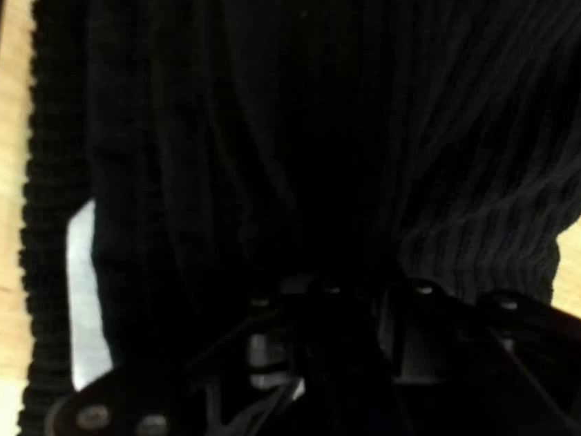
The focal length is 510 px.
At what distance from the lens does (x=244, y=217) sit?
0.507 ft

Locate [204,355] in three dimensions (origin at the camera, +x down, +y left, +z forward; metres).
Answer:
(0.028, 0.018, 0.103)

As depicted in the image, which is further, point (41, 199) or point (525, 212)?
point (525, 212)

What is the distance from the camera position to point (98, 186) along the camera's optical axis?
14.1cm

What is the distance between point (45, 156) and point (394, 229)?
0.343 feet

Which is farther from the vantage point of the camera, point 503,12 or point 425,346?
point 503,12

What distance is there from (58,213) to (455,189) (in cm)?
12.2

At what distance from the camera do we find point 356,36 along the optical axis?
148 millimetres

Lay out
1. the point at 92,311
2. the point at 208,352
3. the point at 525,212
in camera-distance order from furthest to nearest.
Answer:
the point at 525,212
the point at 92,311
the point at 208,352

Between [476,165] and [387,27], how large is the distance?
53 mm

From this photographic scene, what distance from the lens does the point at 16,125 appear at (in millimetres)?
134

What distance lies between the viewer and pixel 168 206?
147 mm

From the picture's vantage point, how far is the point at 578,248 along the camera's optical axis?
23.2 cm

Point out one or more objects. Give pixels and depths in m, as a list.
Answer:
- ribbed towel (230, 104): 0.145 m

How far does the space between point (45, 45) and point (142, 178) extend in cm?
4.3

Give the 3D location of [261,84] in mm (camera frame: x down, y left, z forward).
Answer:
(-38, 9, 146)

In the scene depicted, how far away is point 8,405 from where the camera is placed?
0.530 feet

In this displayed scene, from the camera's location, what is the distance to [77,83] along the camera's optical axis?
134 millimetres
